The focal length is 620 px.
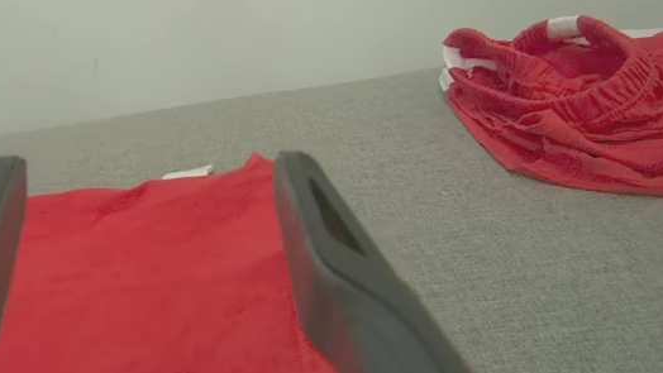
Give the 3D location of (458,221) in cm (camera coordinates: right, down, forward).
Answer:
(5.7, 1.6, 31.8)

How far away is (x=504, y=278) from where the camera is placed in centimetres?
28.4

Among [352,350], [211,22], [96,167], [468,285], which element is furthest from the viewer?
[211,22]

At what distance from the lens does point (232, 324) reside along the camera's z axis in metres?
0.251

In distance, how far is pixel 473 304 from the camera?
0.271 m

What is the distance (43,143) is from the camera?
0.414m

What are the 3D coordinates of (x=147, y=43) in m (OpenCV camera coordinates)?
(-0.185, -0.147, 0.610)

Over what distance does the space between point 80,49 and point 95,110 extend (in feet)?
0.224

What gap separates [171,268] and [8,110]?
450mm

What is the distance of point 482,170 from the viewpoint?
355 mm

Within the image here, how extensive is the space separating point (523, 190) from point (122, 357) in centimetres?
21.1

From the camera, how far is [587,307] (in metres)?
0.271

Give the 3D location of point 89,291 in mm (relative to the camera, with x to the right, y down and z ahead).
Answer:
(-107, 48, 267)

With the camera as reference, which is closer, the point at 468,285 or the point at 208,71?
the point at 468,285

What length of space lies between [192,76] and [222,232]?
0.374 metres

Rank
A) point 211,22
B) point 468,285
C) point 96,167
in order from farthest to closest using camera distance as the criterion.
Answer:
point 211,22 → point 96,167 → point 468,285

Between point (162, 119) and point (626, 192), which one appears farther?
point (162, 119)

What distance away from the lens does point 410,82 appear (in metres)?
0.477

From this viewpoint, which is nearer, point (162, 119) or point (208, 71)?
point (162, 119)

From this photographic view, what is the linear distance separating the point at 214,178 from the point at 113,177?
7.5cm

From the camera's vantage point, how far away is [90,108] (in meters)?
0.630

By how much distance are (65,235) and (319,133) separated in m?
0.174

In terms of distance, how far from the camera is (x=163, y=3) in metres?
0.595
